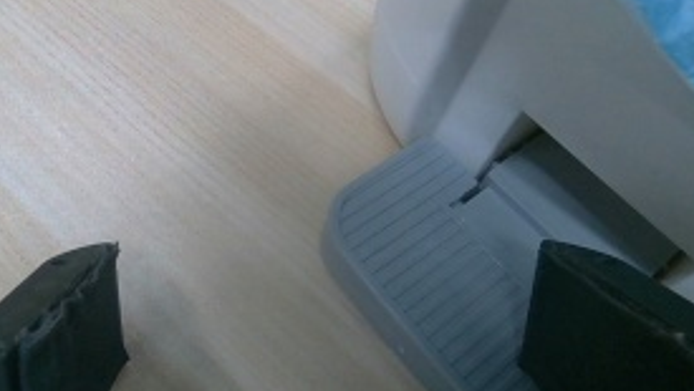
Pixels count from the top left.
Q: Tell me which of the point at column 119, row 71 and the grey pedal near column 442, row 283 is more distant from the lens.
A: The point at column 119, row 71 is the farther one.
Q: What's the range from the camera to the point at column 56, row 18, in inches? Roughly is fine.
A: The point at column 56, row 18 sits about 6 in away.
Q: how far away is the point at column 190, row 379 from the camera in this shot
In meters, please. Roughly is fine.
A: That's 0.10 m.
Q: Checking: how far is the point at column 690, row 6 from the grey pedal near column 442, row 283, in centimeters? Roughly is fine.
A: About 6 cm, straight-line.
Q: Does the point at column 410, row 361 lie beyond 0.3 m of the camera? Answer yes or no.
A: No
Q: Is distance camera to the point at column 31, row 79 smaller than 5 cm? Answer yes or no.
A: No
